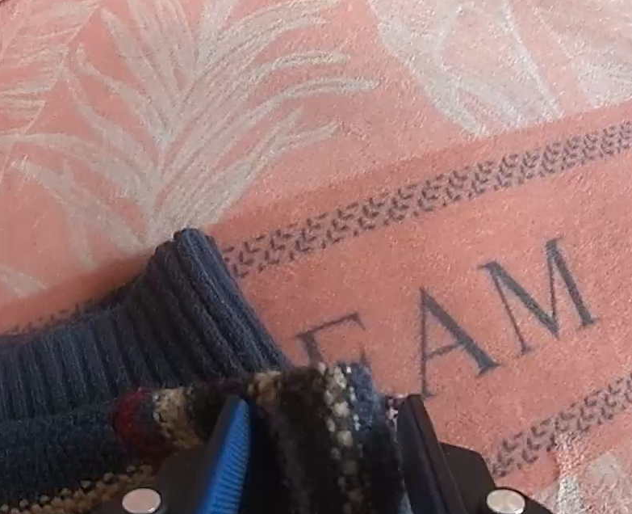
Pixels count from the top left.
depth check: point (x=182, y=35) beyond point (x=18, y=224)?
Yep.
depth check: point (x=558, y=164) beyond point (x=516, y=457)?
Yep.
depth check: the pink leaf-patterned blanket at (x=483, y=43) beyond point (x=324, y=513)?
Yep.
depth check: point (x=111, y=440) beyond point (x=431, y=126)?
Nope.
